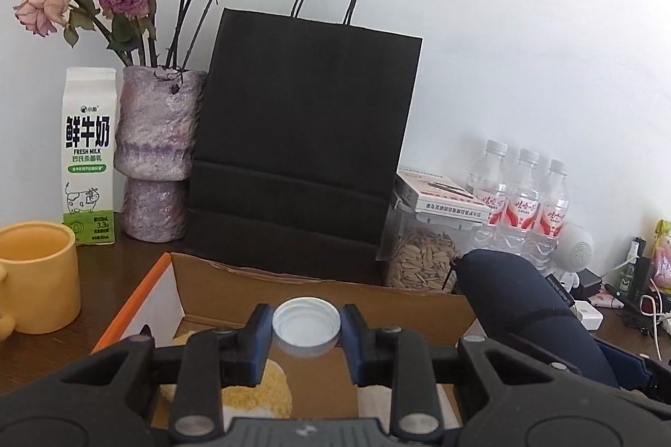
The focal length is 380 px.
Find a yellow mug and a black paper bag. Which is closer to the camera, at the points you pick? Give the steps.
Yellow mug: at (28, 283), depth ≈ 25.7 cm
Black paper bag: at (305, 134), depth ≈ 45.5 cm
Comparison: 25.7 < 45.5
Closer to the camera: yellow mug
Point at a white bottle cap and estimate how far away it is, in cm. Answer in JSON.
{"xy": [306, 323], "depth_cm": 13.5}
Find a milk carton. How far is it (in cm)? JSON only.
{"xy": [88, 157], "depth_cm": 42.2}
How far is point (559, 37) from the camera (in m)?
0.484
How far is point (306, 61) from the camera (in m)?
0.434
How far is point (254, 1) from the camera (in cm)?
50.3
